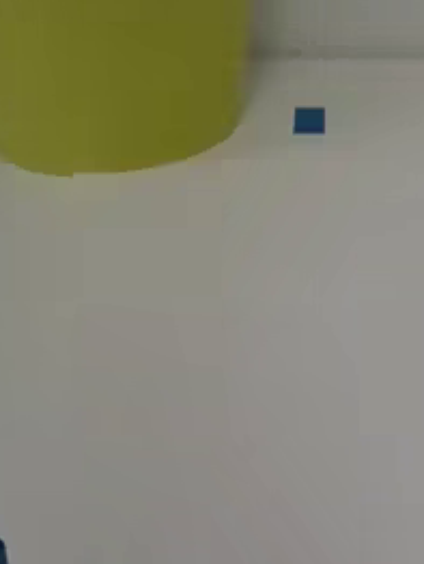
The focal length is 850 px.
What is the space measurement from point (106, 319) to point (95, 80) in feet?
0.46

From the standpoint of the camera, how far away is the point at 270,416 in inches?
12.25

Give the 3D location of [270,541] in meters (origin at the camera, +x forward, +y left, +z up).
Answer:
(0.264, -0.018, -0.082)

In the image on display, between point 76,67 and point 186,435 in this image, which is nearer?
point 186,435

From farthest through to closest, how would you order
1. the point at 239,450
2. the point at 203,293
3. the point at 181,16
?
the point at 181,16
the point at 203,293
the point at 239,450

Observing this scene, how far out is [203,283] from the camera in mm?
384

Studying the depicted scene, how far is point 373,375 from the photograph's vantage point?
12.85 inches

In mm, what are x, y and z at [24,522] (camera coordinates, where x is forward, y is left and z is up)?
(278, 60, -78)

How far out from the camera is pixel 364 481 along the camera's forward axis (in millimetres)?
282

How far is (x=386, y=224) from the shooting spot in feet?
1.38

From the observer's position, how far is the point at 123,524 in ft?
0.90

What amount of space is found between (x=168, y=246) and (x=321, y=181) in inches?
3.95

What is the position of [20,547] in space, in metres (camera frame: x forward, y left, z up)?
(0.269, 0.059, -0.083)

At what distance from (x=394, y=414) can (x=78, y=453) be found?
4.52 inches

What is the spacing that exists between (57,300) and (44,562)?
14.0cm

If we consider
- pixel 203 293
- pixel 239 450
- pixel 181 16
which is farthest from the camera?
pixel 181 16

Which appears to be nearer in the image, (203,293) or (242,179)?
(203,293)

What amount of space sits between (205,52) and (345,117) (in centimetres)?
11.3

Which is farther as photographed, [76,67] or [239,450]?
[76,67]

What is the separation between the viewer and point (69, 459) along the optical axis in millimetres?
299

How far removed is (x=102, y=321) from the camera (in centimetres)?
36.3

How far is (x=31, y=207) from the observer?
1.464 feet

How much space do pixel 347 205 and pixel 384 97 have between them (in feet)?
0.47
